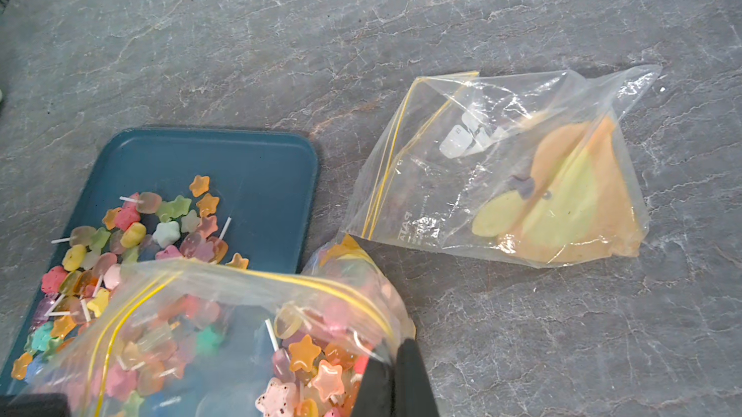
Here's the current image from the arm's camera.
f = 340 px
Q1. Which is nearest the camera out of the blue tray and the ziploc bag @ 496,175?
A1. the ziploc bag

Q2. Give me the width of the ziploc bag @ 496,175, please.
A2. around 155 mm

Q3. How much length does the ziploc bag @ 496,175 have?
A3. around 228 mm

